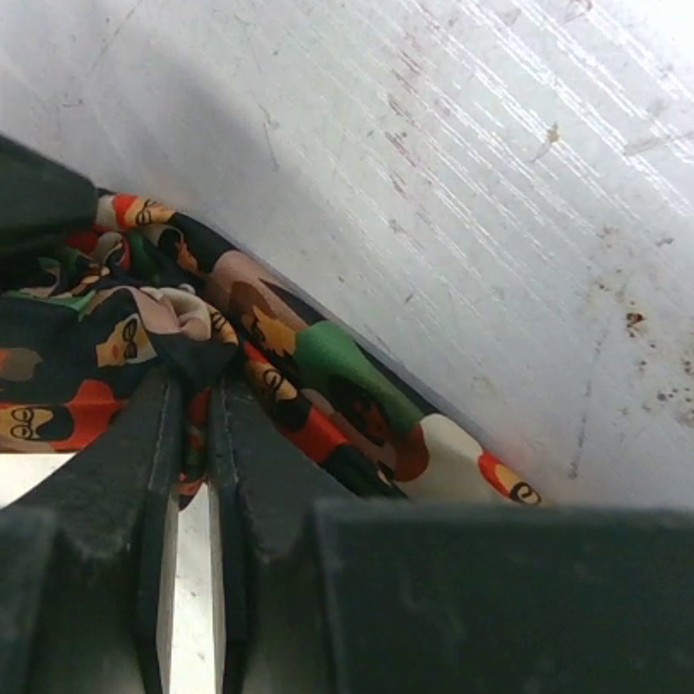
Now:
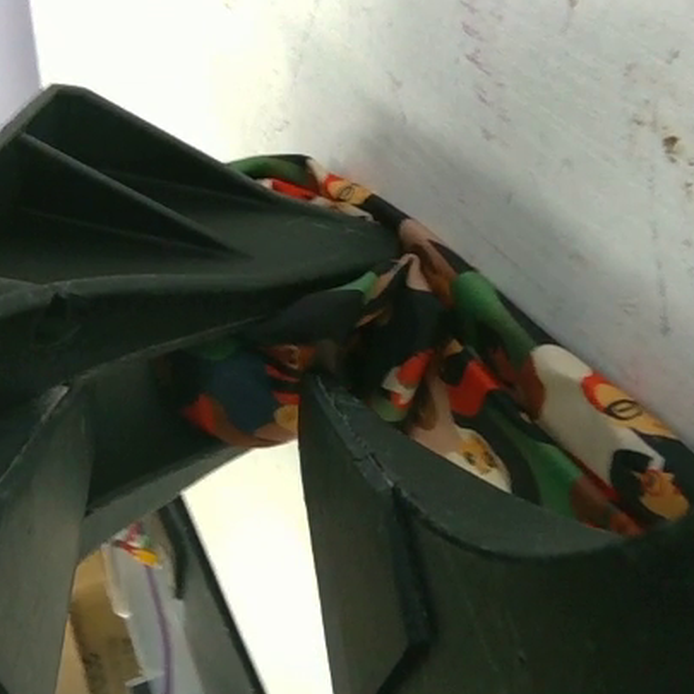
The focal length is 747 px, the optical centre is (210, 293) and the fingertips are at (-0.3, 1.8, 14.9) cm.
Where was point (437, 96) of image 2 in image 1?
[332, 160]
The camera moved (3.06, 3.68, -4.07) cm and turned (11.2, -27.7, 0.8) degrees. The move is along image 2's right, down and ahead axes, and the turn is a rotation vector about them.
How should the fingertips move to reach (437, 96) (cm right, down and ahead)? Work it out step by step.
In image 1: (332, 160)
Lens distortion: small
Corrected for the turn = (332, 160) rotated by (-11.2, 27.7, -0.8) degrees = (765, 292)
Shift in x = 765 - 437 = 328 px
Pixels from centre = 765 - 210 = 555 px
Depth = (focal length * move right - pixels from centre * move ahead) / shift = (747 * 3.06 - 555 * (-4.07)) / 328 = (2285.82 - (-2258.85)) / 328 = 4544.67 / 328 = 13.9 cm
Right of the camera = (x - centre x) * depth / focal length = (437 - 210) * 13.9 / 747 = 4.2 cm
Down from the camera = (y - centre y) * depth / focal length = (96 - 293) * 13.9 / 747 = -3.7 cm
Offset = (right, down, depth) - fingertips = (4.2, -3.7, 13.9) - (-0.3, 1.8, 14.9) = (4.5, -5.5, -1.0) cm
Would the fingertips close on that exact spot? no
